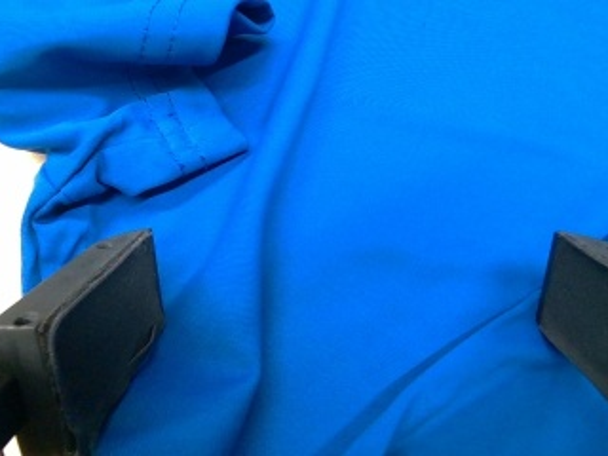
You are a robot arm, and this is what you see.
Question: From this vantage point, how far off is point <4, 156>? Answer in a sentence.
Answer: The camera's distance to point <4, 156> comes out to 5.2 inches.

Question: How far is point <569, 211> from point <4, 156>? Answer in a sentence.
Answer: The direct distance between point <569, 211> and point <4, 156> works out to 6.8 inches.

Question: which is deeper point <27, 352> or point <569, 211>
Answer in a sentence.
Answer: In terms of distance to the camera, between point <27, 352> and point <569, 211> the larger belongs to point <569, 211>.

